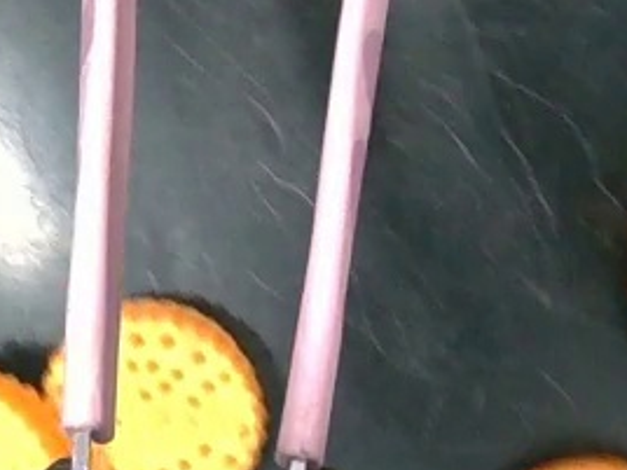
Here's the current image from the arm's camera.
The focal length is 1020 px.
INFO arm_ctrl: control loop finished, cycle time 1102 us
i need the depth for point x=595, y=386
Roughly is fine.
8 in

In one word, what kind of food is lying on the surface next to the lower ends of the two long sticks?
Crackers

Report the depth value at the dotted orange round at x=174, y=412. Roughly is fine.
8 in

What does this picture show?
Two long pink sticks reach down over a dark, streaked surface with round orange crackers near the bottom.

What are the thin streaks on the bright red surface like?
The surface is dark grey, not red.

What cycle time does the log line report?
The reported cycle time is 1102 us.

